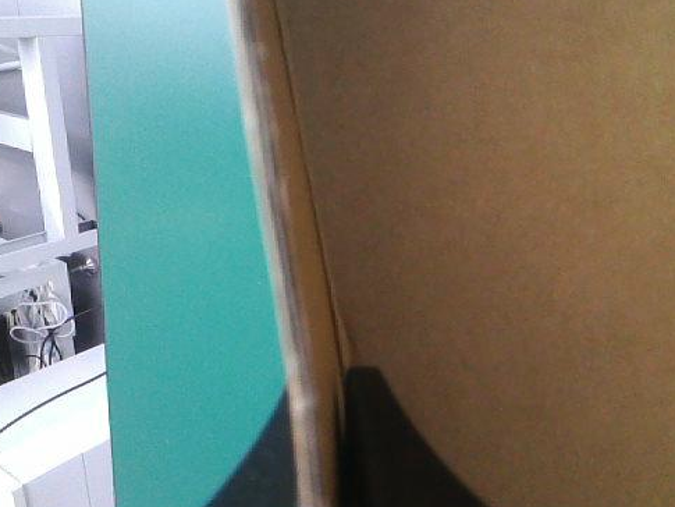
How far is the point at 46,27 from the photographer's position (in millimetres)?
1712

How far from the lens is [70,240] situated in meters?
1.796

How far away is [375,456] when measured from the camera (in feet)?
0.288

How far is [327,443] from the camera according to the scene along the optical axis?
96mm

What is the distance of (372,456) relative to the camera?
0.088 metres

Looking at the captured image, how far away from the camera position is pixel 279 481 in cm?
8.2

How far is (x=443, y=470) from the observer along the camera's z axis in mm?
85

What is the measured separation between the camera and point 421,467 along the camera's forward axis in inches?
3.35

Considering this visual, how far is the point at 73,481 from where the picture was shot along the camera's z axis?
156.2 cm
